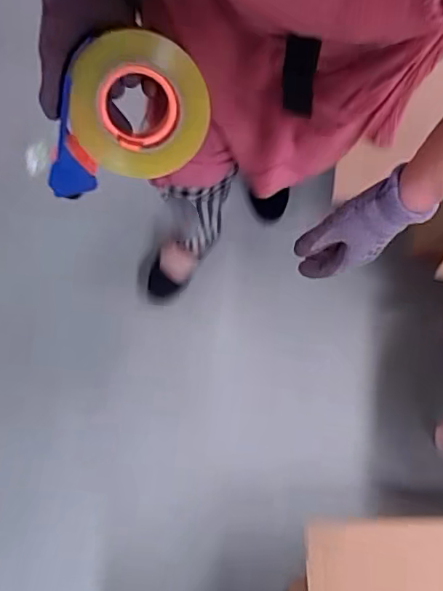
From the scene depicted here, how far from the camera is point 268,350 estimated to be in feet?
4.180

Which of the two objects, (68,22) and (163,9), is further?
(163,9)

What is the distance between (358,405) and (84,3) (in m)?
0.995

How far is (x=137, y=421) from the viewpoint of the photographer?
49.67 inches

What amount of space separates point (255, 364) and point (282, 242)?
300mm

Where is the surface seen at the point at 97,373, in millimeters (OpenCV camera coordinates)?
(-285, 188, 1299)

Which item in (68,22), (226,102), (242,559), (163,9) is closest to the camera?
(68,22)

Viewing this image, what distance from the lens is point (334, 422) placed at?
4.023 ft

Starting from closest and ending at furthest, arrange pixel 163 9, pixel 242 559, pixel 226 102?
pixel 163 9
pixel 226 102
pixel 242 559

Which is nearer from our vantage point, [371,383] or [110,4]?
[110,4]

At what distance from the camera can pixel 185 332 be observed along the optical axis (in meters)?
1.291

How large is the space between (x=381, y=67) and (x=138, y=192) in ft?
2.972

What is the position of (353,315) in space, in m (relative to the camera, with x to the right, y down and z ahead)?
(0.324, 0.053, 1.283)

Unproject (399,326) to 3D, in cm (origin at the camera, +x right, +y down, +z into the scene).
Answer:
(43.1, 7.8, 125.5)

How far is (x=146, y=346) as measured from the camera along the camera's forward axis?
4.285ft

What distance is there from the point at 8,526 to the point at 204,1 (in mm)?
1089

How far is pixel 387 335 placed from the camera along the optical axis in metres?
1.262

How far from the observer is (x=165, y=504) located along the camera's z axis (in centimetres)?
119.8

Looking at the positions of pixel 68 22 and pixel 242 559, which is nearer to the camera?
pixel 68 22

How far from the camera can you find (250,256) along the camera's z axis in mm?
1287

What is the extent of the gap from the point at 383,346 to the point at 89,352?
70.0 centimetres

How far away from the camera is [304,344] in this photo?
1.281 meters

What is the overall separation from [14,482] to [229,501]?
469mm
